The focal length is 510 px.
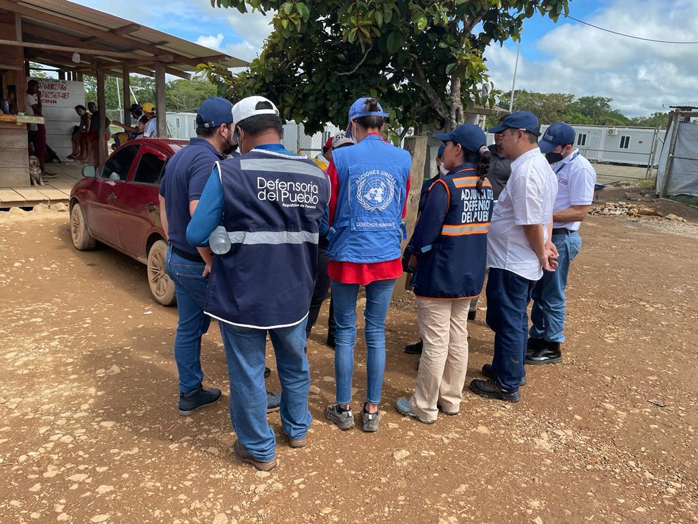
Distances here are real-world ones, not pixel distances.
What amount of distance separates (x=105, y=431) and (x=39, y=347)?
4.83 ft

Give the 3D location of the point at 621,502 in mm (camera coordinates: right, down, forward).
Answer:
(1436, 1267, 2688)

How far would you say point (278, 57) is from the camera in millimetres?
5266

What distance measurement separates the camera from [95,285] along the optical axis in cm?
554

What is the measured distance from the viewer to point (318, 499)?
2.57m

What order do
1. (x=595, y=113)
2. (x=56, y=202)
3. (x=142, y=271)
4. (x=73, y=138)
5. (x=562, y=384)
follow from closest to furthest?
(x=562, y=384), (x=142, y=271), (x=56, y=202), (x=73, y=138), (x=595, y=113)

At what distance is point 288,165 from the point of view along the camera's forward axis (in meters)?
2.47

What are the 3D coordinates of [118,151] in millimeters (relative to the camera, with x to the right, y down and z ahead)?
(-2648, -1271, 5848)

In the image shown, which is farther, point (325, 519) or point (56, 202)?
point (56, 202)

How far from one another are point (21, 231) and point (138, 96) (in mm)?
52311

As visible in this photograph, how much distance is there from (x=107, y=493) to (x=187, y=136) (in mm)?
23614

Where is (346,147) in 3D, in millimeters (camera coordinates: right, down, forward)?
(-14, -671, 2977)

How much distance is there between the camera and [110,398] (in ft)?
11.1

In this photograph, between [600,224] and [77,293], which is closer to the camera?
[77,293]

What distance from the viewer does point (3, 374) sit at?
3619 mm

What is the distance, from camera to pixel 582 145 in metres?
36.3

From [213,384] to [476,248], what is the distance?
6.82 feet

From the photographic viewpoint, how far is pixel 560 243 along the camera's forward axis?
13.8ft

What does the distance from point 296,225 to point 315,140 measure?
19.9 m

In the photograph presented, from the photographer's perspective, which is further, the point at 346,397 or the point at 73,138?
the point at 73,138

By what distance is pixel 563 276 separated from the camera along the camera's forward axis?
14.0 ft

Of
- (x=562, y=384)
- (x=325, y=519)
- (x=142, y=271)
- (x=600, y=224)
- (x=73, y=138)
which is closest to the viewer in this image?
(x=325, y=519)

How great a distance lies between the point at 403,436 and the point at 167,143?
374 centimetres
